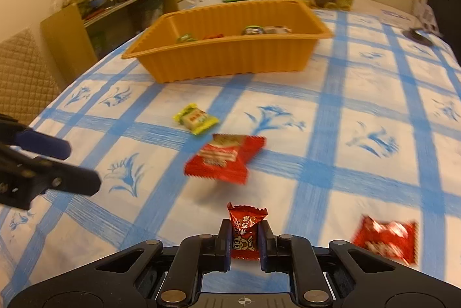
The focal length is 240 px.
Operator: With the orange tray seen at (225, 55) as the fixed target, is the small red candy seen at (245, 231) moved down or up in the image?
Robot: up
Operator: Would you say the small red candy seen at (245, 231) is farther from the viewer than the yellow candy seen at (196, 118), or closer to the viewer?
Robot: closer
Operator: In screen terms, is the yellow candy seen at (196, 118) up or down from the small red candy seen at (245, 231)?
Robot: up
